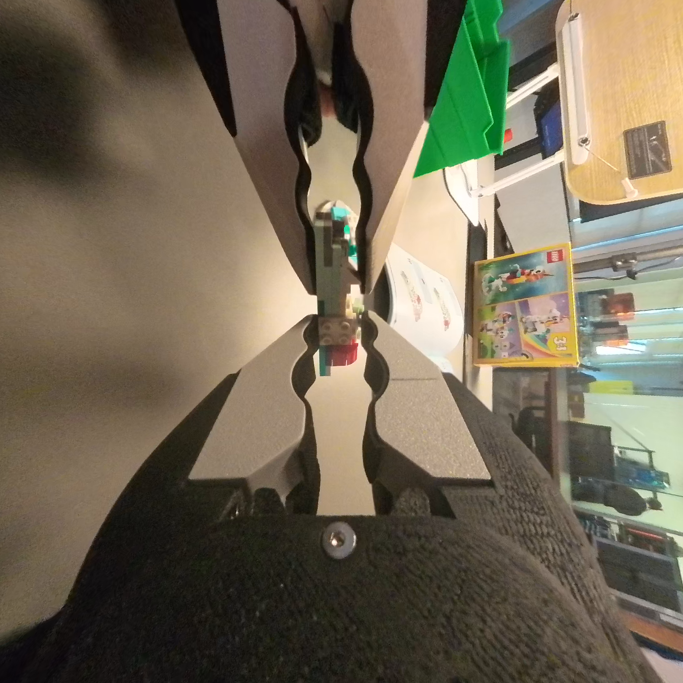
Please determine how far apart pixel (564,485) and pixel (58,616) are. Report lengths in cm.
Approximately 249.8 centimeters
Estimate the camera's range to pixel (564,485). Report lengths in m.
Approximately 1.871 meters
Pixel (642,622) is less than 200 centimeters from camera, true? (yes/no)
No
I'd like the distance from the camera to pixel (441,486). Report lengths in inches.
Approximately 2.5 inches
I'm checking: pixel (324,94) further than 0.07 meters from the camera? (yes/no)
Yes
